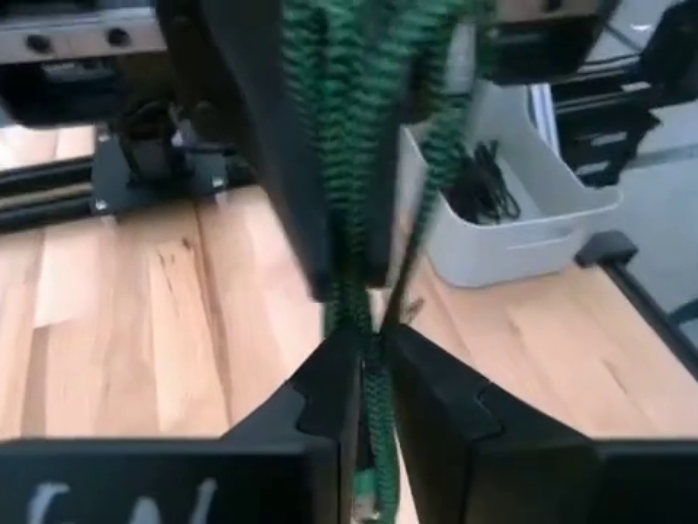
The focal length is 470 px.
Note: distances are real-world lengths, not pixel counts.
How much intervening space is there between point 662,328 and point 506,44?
1.059 feet

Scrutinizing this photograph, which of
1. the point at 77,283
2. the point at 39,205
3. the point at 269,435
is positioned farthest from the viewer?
the point at 39,205

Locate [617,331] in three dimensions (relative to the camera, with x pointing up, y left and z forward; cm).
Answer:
(-5.5, -21.3, 37.8)

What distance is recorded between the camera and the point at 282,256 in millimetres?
418

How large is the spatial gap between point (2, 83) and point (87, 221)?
1.140 feet

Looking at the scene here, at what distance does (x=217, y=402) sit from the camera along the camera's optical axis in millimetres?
330

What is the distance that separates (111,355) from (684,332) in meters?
0.448

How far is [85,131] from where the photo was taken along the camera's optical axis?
51.2 centimetres

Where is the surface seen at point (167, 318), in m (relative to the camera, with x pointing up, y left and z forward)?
(-0.045, 0.146, 0.374)

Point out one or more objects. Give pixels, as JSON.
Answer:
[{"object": "cable", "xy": [359, 173]}]

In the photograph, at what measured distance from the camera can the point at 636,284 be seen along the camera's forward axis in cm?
40.9

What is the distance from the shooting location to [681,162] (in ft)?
6.305

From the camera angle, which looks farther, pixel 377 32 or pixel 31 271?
pixel 31 271

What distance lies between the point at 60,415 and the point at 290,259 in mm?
209

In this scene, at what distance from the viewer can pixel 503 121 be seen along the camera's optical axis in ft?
1.598

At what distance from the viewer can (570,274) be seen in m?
0.415

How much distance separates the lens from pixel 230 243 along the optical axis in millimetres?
427

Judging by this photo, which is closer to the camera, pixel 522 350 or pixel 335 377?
pixel 335 377
